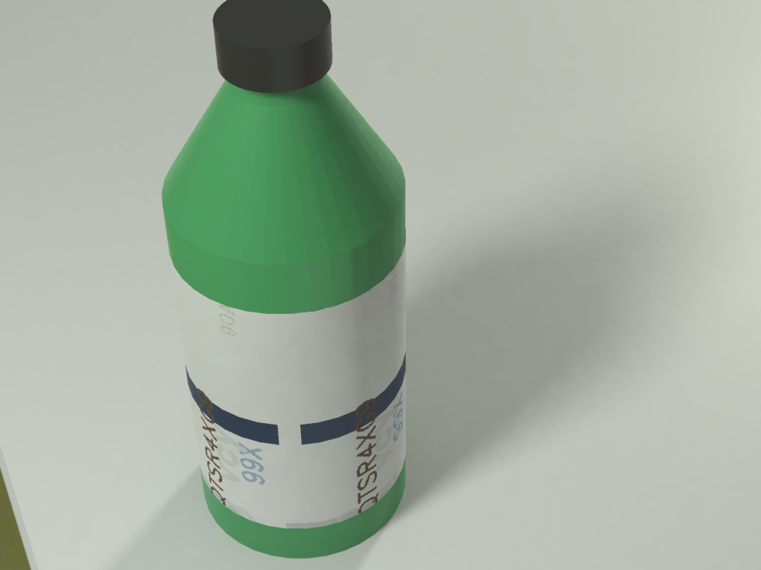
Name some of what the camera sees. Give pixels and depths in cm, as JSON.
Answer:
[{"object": "bottle", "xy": [290, 291], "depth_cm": 37.5}]

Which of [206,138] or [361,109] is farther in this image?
[361,109]

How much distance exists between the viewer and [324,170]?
36.8 centimetres

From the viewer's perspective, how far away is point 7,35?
2.269 ft

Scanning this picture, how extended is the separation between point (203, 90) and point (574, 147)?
6.80 inches

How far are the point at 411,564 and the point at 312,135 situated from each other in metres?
0.15

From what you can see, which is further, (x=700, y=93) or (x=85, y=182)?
(x=700, y=93)

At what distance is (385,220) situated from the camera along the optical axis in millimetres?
380

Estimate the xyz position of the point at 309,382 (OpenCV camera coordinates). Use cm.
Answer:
(-2.0, 2.8, 39.9)

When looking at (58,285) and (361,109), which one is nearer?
(58,285)

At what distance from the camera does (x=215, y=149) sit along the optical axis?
0.37 m

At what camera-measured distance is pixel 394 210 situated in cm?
38.4

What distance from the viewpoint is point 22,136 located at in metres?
0.63

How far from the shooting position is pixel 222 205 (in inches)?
14.56

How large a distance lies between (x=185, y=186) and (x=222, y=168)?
16mm

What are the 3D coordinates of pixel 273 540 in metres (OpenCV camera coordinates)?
(-0.034, 0.081, 0.446)

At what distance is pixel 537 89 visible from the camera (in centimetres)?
65.1

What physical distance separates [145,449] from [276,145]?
163mm
